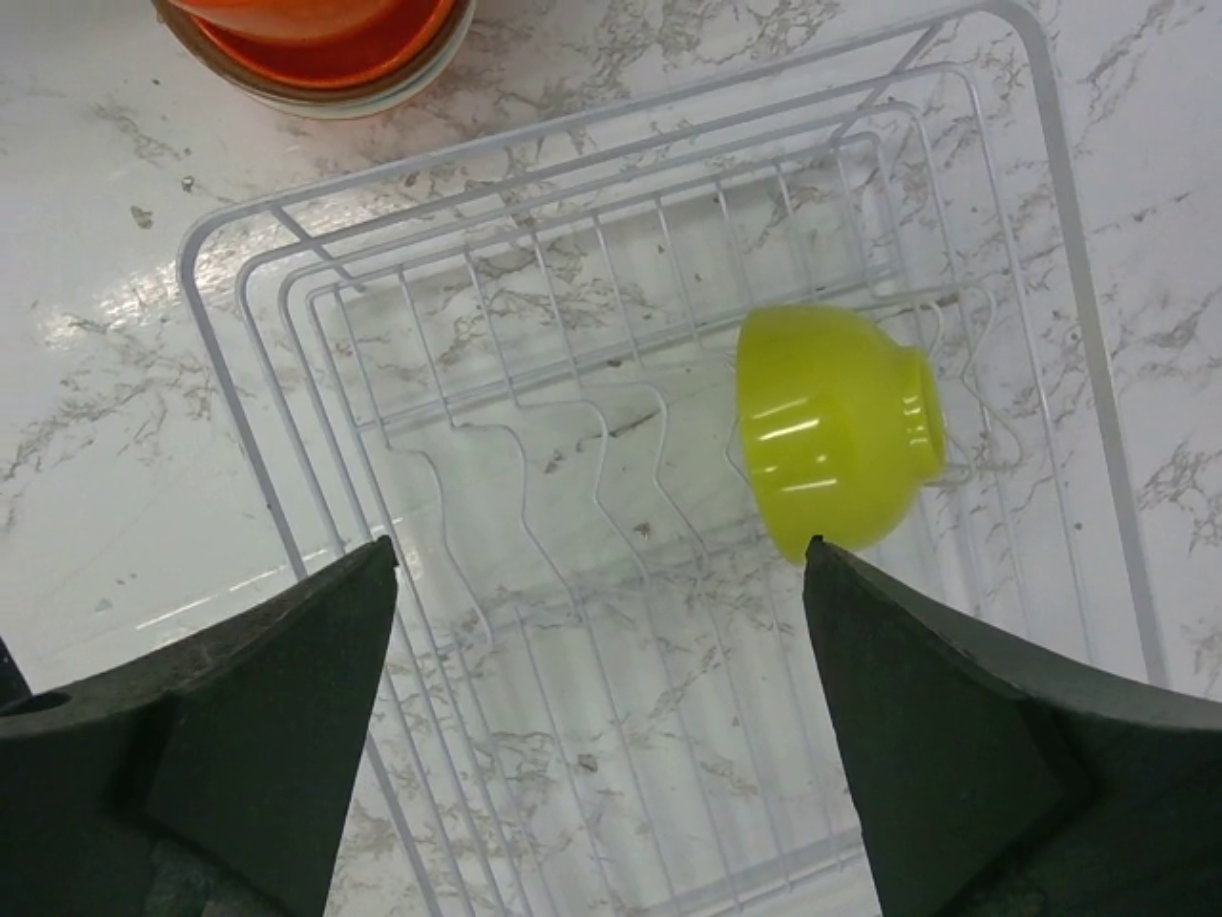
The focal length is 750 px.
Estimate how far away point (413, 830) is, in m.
0.384
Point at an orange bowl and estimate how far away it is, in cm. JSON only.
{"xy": [379, 48], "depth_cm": 25.8}
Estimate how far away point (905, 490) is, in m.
0.281
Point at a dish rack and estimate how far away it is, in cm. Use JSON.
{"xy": [468, 342], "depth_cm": 35.8}
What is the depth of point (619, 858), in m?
0.401
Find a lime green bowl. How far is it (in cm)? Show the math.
Location: (837, 402)
Endpoints: (817, 307), (865, 545)
Span in the image = √((865 − 817)² + (545 − 307)²) = 243 px
Actual span ≈ 9.4 cm
Depth = focal length × actual span ÷ span in the image = 750 × 9.4 ÷ 243 = 29.0 cm
